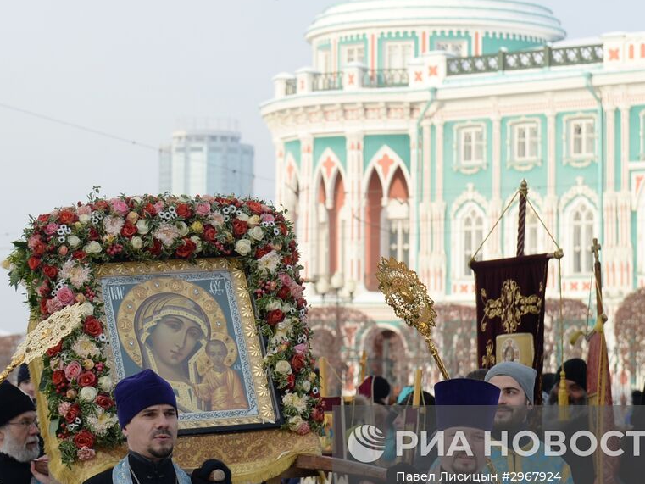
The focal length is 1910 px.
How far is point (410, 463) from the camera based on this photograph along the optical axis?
6407 mm

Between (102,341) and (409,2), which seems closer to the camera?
(102,341)

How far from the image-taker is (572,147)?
44.8m

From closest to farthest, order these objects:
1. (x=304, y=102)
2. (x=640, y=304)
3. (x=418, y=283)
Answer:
(x=418, y=283) → (x=640, y=304) → (x=304, y=102)

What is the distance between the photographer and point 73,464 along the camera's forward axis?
22.2ft

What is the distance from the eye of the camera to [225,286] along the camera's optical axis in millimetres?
7386

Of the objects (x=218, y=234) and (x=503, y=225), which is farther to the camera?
(x=503, y=225)

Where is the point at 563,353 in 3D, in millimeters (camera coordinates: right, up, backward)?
(5037, -2322, -40097)

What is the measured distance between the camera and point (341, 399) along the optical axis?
1220 centimetres

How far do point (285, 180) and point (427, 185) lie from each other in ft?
13.8

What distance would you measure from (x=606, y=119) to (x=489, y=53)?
4918 mm

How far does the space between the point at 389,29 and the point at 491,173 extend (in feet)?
18.6

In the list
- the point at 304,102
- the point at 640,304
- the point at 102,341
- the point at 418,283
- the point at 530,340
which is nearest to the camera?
the point at 102,341

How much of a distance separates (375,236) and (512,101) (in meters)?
4.91

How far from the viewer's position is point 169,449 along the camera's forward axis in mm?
5896

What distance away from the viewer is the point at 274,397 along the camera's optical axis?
23.8ft

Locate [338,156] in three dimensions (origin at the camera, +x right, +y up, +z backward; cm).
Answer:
(40, 215, -4805)

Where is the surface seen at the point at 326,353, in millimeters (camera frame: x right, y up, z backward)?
(99, -2574, -44475)

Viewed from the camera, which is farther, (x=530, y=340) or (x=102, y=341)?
(x=530, y=340)

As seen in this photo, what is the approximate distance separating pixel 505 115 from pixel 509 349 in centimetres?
3423

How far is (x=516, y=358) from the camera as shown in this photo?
11.9 m

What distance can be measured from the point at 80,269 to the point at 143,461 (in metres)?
1.39

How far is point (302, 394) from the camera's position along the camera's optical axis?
7.33 metres
